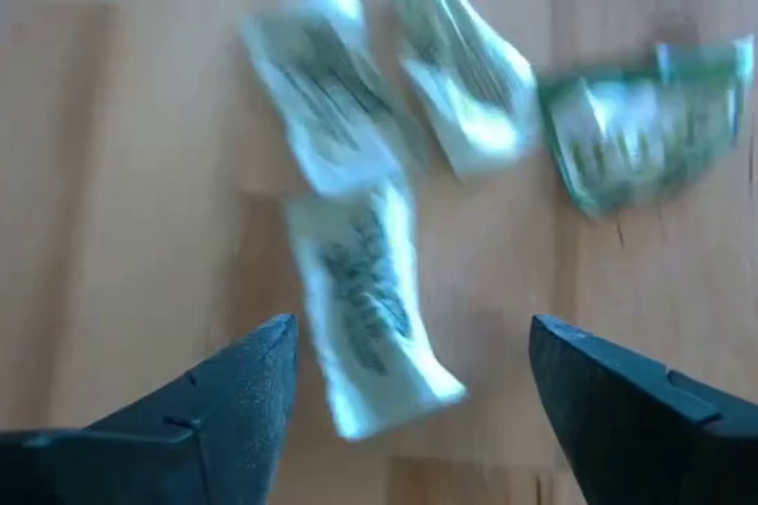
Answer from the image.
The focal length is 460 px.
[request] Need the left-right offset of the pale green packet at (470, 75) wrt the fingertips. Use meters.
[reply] Right 0.015 m.
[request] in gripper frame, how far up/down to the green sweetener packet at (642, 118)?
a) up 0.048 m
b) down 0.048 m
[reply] a)
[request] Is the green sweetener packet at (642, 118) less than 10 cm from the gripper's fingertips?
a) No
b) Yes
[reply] b)
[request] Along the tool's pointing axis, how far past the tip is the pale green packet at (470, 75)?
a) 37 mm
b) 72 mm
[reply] a)
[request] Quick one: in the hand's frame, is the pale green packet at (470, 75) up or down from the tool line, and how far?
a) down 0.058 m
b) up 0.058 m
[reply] b)
